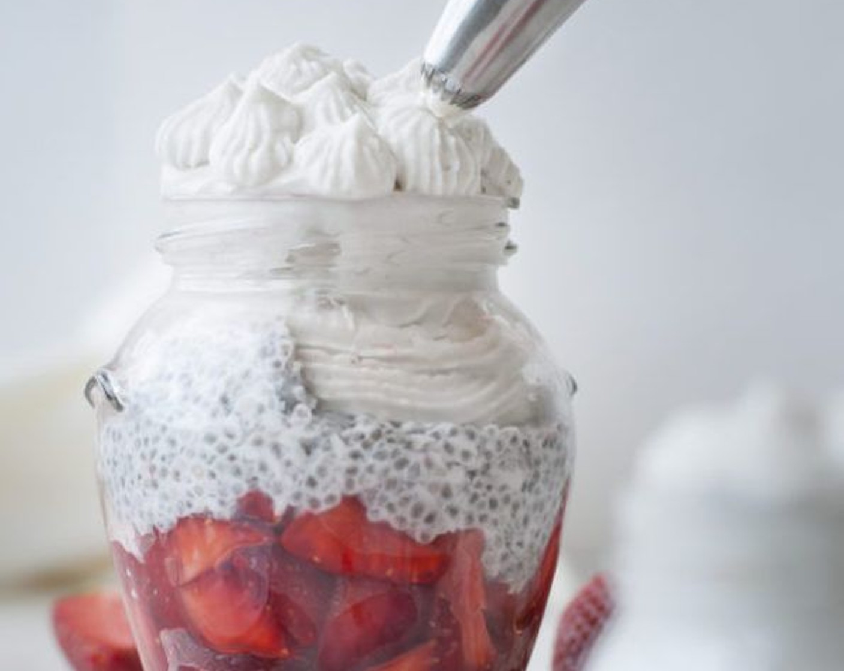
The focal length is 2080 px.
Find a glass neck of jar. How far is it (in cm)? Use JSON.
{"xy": [337, 242], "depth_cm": 35.4}
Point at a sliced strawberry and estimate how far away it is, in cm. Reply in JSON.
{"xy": [362, 545], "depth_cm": 34.6}
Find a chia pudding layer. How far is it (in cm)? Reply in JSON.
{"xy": [314, 450], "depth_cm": 34.5}
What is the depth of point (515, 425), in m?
0.360
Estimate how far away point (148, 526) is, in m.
0.361
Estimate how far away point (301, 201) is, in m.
0.352
